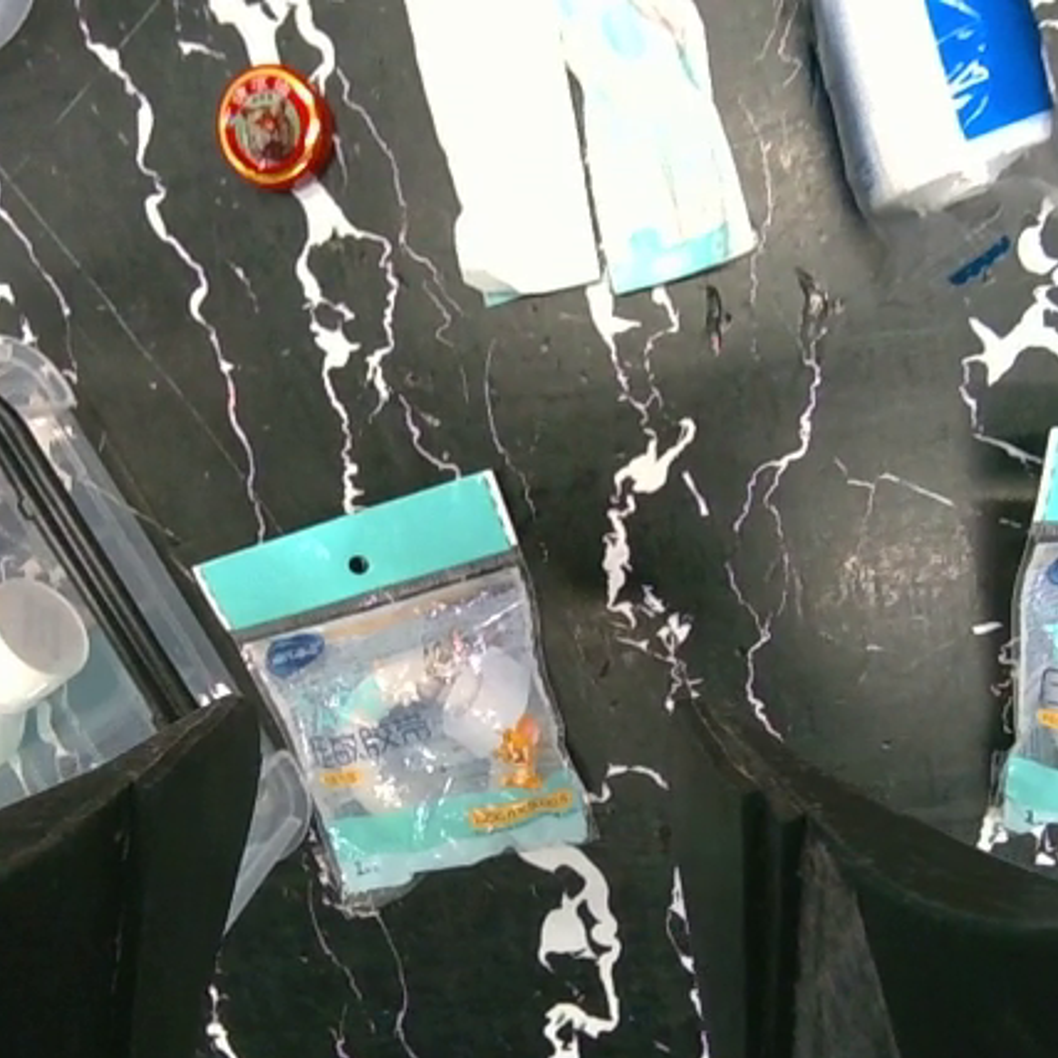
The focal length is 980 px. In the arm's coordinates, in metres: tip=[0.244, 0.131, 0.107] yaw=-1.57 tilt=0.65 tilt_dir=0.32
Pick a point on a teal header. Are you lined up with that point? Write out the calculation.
Teal header: pixel (449, 526)
Going straight down, the gripper lands at: (562, 573)
Gap right in the picture ≈ -0.026 m
Gap up in the picture ≈ 0.012 m
Picture right, in the arm's axes = (cos(yaw), sin(yaw)) = (cos(-1.57), sin(-1.57)) = (0.001, -1.000)
Picture up, in the arm's axes = (-sin(yaw), cos(yaw)) = (1.000, 0.001)
Move = gap right × picture right + gap up × picture up = -0.026 × (0.001, -1.000) + 0.012 × (1.000, 0.001) = (0.012, 0.026) m
New position = tip + move = (0.244, 0.131) + (0.012, 0.026) = (0.256, 0.157) m
Distance to move = √(0.012² + 0.026²) = 0.029 m
Lined up (within 0.02 m)? 0.029 ≥ 0.02, so no
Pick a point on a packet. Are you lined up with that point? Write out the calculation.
Packet: pixel (377, 620)
Going straight down, the gripper lands at: (562, 573)
Gap right in the picture ≈ -0.045 m
Gap up in the picture ≈ -0.013 m
Picture right, in the arm's axes = (cos(yaw), sin(yaw)) = (cos(-1.57), sin(-1.57)) = (0.001, -1.000)
Picture up, in the arm's axes = (-sin(yaw), cos(yaw)) = (1.000, 0.001)
Move = gap right × picture right + gap up × picture up = -0.045 × (0.001, -1.000) + (-0.013) × (1.000, 0.001) = (-0.013, 0.045) m
New position = tip + move = (0.244, 0.131) + (-0.013, 0.045) = (0.231, 0.176) m
Distance to move = √((-0.013)² + 0.045²) = 0.047 m
Lined up (within 0.02 m)? 0.047 ≥ 0.02, so no
